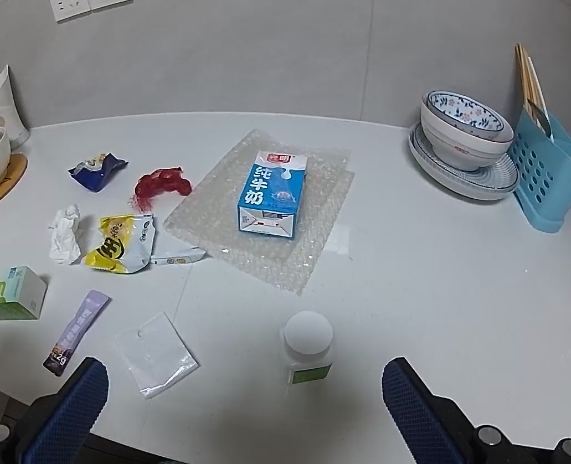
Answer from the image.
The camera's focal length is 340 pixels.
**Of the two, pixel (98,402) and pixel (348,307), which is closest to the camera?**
pixel (98,402)

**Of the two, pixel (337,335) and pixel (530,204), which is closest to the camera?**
pixel (337,335)

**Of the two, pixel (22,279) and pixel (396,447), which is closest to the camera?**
pixel (396,447)

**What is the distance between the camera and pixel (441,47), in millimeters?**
451

